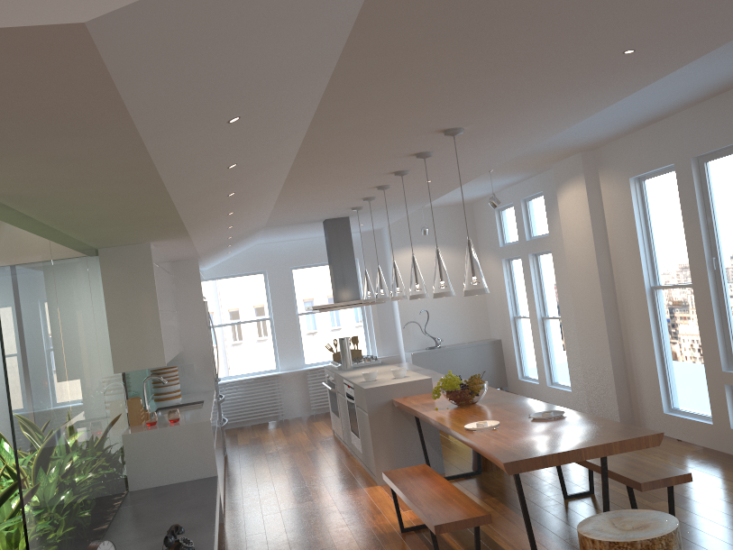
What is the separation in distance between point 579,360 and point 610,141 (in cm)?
259

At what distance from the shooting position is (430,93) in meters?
3.74

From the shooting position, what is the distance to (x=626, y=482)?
14.9 ft

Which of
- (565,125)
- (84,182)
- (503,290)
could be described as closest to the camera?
(84,182)

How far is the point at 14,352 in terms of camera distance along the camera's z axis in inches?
140

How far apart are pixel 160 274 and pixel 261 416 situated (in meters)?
4.89

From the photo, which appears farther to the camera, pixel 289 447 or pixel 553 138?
pixel 289 447

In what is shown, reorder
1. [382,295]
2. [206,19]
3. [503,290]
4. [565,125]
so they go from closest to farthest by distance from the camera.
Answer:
[206,19]
[565,125]
[382,295]
[503,290]

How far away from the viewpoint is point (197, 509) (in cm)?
534

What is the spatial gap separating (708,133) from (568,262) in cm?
264

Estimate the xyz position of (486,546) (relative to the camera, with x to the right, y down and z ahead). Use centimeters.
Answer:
(73, 166, 488)

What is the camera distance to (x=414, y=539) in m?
5.23

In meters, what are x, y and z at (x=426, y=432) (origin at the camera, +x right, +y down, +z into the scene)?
(0.52, 1.36, 6.90)

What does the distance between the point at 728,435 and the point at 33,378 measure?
16.5 ft

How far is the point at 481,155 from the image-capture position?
587 centimetres

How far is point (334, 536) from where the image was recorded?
5565 mm

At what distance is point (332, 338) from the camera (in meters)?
11.8

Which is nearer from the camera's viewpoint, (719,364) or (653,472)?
(653,472)

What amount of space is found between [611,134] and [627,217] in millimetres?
819

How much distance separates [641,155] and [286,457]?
4.78m

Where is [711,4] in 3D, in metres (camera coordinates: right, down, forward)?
(1.28, -1.01, 2.92)

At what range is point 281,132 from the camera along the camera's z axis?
390 cm

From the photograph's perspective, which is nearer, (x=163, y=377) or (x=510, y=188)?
(x=163, y=377)
